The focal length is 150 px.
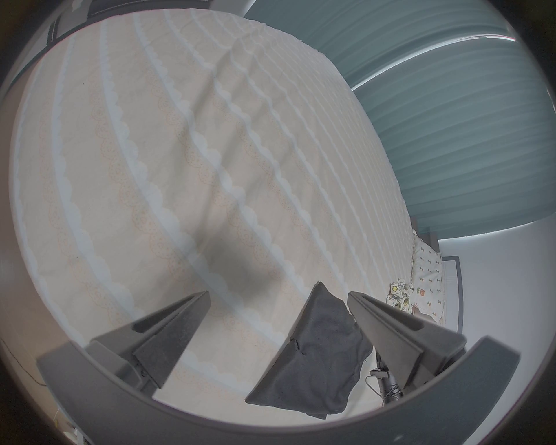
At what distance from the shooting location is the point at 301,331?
171 mm

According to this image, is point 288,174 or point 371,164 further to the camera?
point 371,164

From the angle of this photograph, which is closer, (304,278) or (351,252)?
(304,278)

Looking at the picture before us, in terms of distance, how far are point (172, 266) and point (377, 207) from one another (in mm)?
582

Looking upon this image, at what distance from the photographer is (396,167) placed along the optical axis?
1.143 metres

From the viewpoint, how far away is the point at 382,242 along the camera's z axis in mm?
449

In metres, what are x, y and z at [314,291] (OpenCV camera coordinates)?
(0.057, 0.104, 0.212)

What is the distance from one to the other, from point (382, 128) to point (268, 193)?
4.860 feet

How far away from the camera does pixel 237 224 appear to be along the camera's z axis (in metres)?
0.160

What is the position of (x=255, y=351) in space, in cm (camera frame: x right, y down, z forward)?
(-2.6, 15.3, 14.4)

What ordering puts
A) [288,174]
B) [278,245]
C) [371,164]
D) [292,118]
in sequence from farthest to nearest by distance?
[371,164]
[292,118]
[288,174]
[278,245]

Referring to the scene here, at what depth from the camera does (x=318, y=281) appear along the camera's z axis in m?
0.226

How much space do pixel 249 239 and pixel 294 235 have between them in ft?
0.229

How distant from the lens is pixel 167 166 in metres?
0.121

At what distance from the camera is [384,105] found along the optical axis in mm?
885

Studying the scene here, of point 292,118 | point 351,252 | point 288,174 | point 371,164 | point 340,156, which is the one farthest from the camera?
point 371,164

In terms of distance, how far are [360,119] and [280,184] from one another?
0.775 metres

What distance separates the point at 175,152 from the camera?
0.416ft

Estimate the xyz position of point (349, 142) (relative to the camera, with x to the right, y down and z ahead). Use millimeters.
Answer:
(230, -257, 416)

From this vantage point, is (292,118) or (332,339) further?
(292,118)

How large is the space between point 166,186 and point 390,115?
62.28 inches

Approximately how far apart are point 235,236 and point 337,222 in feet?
0.679

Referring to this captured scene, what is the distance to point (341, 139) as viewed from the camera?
38.1cm
